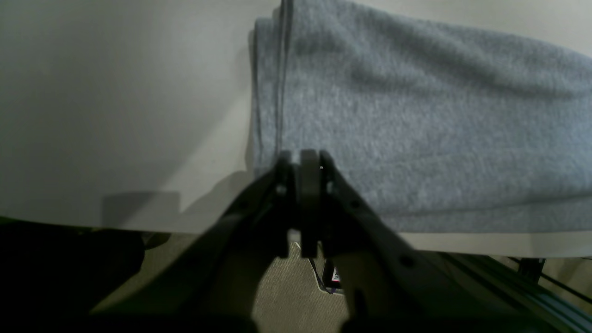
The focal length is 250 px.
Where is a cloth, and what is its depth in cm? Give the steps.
Location: (442, 107)
Opposite edges: (421, 232), (425, 20)
Apparent size = √((425 - 421)² + (232 - 20)²) = 212 px
Real size ≈ 14.8 cm
Distance from the camera = focal length · real size / apparent size = 250 · 14.8 / 212 = 17.5 cm
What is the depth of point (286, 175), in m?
0.099
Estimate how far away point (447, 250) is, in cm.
19.8
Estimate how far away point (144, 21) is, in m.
0.155
